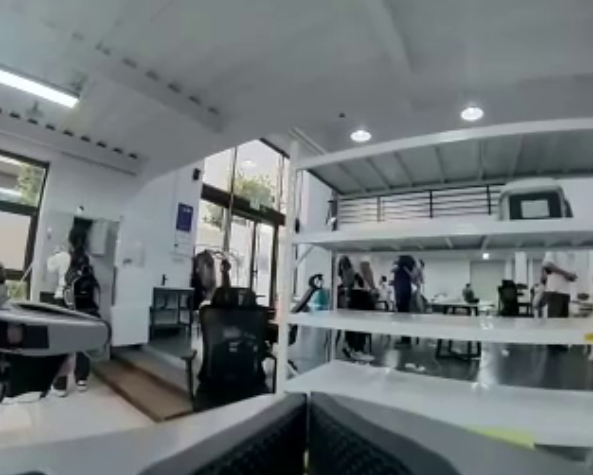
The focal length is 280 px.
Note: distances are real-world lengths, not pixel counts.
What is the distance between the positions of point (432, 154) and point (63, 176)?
425.2 cm

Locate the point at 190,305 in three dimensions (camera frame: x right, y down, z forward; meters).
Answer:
(-1.796, 1.138, 4.607)

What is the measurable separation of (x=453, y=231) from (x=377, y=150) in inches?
21.01

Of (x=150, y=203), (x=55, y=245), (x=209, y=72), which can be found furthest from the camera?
(x=150, y=203)

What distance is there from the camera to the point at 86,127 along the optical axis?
3.021 metres

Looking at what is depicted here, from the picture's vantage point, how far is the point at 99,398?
2.168 meters

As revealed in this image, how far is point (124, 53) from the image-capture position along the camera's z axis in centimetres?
191.5

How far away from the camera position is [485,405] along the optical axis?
1.062m

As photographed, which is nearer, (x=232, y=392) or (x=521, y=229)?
(x=521, y=229)

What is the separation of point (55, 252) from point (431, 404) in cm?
353.6

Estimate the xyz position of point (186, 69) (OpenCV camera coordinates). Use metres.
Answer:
(-0.925, -1.425, 2.168)

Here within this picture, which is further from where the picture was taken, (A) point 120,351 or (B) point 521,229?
(A) point 120,351

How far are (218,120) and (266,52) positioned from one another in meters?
1.036

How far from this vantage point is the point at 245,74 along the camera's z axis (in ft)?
7.360

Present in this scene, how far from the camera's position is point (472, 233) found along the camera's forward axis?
104.0cm

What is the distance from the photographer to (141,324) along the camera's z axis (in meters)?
3.501

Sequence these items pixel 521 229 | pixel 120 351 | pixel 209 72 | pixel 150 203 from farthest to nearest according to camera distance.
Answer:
pixel 150 203 > pixel 120 351 > pixel 209 72 > pixel 521 229

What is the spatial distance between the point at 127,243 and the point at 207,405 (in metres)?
2.914

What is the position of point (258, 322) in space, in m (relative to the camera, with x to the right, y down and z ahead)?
(-0.282, 0.629, 2.051)

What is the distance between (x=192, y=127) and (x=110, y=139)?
1257mm

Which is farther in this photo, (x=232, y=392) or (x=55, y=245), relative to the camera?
(x=55, y=245)

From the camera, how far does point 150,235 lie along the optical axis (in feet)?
13.679

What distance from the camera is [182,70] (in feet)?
7.158
